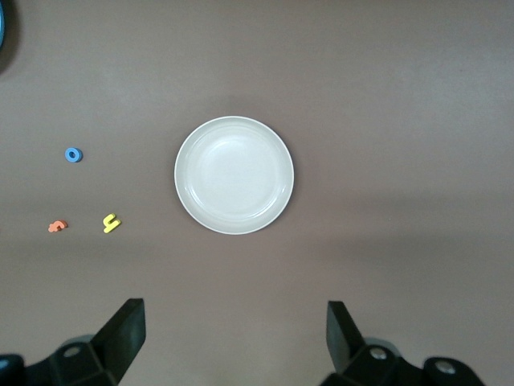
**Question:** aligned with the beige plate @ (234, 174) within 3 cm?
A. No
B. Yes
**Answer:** A.

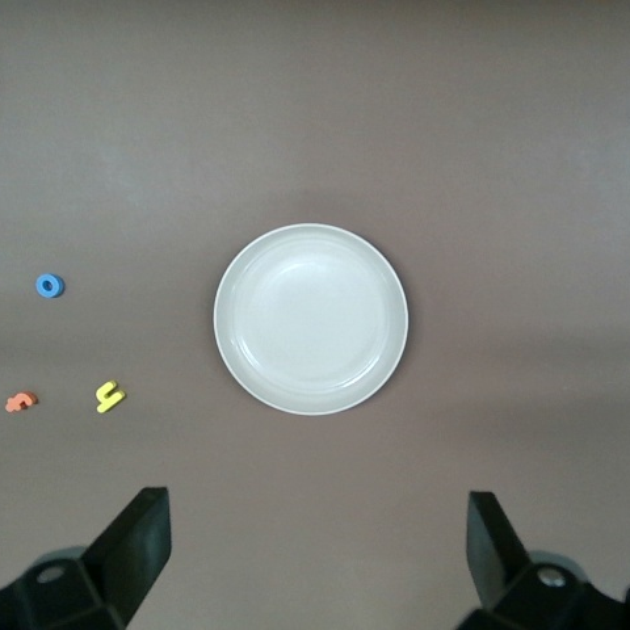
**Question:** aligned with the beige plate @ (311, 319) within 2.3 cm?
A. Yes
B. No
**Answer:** B.

